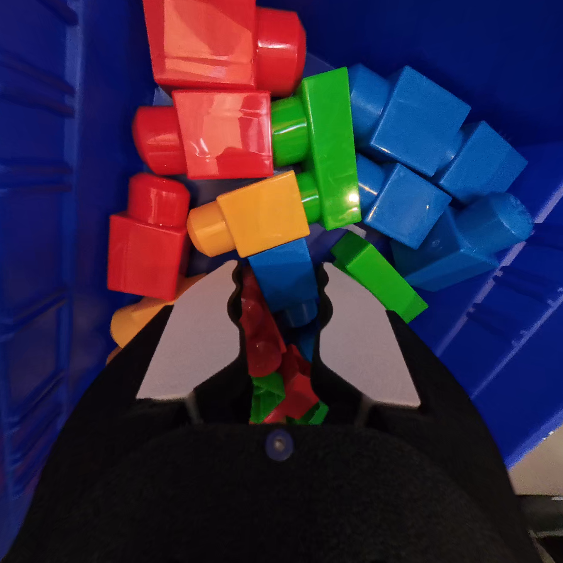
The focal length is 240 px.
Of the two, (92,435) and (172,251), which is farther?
(172,251)

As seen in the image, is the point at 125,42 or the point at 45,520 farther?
the point at 125,42

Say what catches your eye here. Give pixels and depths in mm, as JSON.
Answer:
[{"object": "blue block", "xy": [283, 274], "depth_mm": 129}]

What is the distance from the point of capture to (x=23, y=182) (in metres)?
0.067

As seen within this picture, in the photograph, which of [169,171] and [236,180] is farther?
[236,180]

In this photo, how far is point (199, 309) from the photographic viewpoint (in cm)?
9.0

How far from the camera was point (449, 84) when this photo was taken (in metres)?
0.102

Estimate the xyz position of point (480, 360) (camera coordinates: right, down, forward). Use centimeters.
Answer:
(10.4, 4.1, 12.4)

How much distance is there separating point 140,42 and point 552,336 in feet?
0.683

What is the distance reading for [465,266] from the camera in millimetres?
122

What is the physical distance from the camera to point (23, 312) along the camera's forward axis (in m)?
0.081

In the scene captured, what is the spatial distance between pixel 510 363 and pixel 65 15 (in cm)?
20.7

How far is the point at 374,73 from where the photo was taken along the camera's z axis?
0.102 metres

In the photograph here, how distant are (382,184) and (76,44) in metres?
0.122

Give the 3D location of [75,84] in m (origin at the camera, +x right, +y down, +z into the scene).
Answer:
(-0.063, -0.060, 0.072)

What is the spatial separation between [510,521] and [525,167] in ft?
0.508

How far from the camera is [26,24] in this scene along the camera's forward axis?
0.056 metres

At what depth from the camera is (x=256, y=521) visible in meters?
0.040
